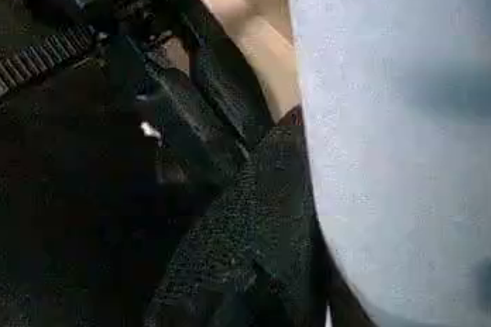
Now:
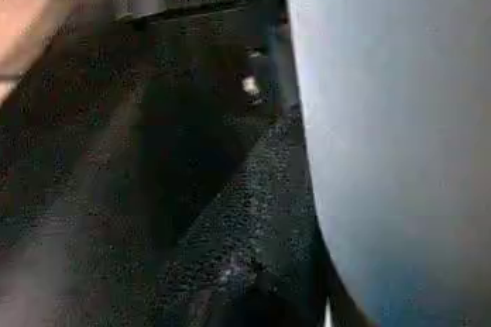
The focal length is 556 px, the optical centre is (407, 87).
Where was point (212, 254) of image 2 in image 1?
on the gripper
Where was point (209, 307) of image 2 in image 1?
on the gripper
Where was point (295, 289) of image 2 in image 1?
on the gripper
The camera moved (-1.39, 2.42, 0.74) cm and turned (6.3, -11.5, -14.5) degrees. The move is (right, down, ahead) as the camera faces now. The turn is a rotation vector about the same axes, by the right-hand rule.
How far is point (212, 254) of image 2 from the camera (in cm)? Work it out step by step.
Same point in image 1: it moves with the camera, so can't triangulate
Depth ≈ 6.3 cm
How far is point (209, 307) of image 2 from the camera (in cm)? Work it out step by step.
Same point in image 1: it moves with the camera, so can't triangulate
Depth ≈ 5.7 cm
